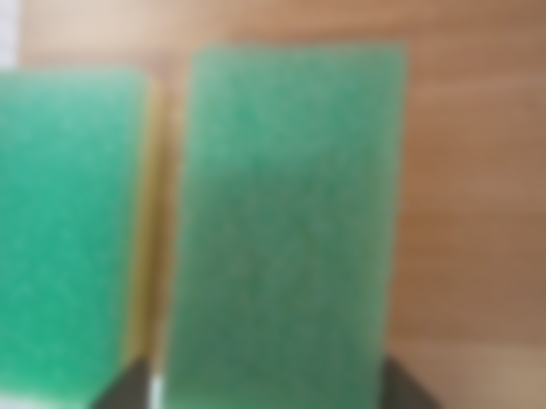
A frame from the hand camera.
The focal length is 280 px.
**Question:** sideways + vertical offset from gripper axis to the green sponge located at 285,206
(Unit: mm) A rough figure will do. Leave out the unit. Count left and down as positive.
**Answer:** -7, -52

